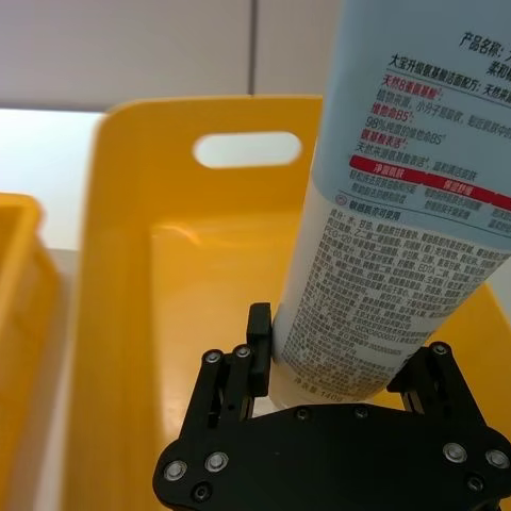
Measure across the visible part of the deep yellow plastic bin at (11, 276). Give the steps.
Physical span ≈ 17.1 cm
Edge pixels: (11, 195), (11, 475)
Span in the image = 475 − 195 = 280 px
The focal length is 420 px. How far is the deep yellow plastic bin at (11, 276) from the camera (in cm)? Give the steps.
Distance = focal length × physical span ÷ span in the image = 420 × 17.1 ÷ 280 = 25.7 cm
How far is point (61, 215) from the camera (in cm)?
36.1
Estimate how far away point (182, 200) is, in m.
0.35
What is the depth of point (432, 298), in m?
0.11
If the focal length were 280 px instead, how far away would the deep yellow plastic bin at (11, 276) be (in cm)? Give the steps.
Distance = focal length × physical span ÷ span in the image = 280 × 17.1 ÷ 280 = 17.1 cm
